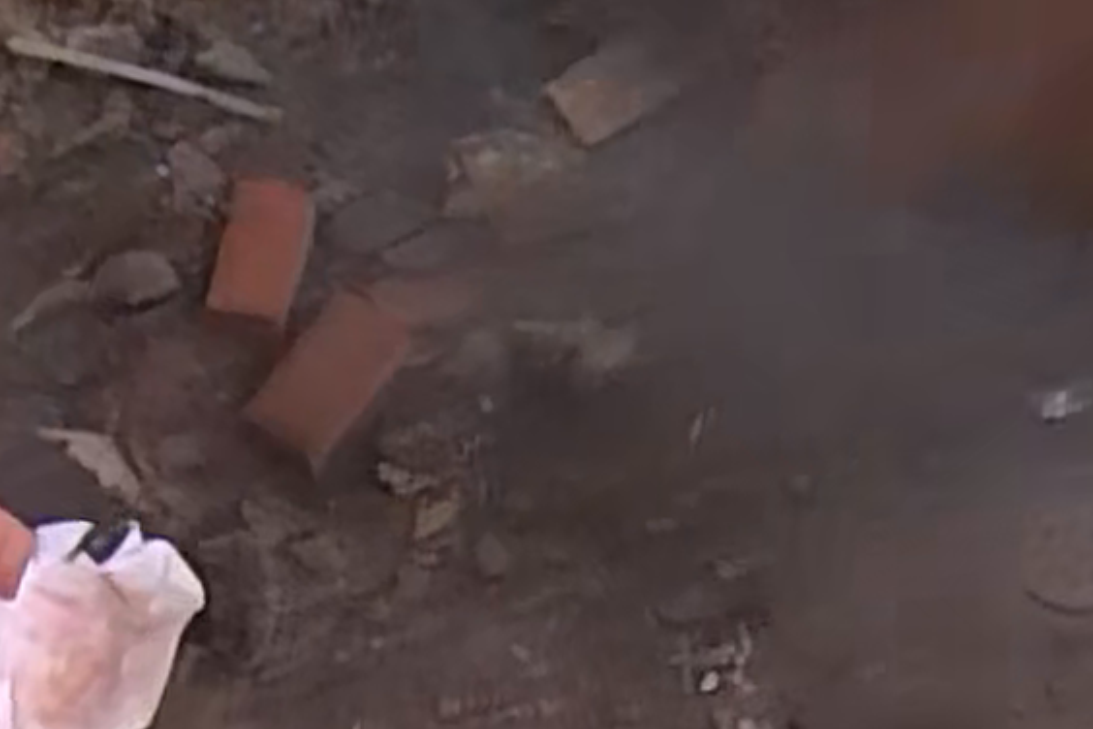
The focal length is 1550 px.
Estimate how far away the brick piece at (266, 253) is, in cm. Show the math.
Opposite edges: (281, 177), (244, 324)
Real size ≈ 17.2 cm
Size in the image = sqrt((281 - 244)^2 + (324 - 177)^2) = 152 px
Depth = focal length * real size / size in the image = 1550 * 17.2 / 152 = 175.4 cm
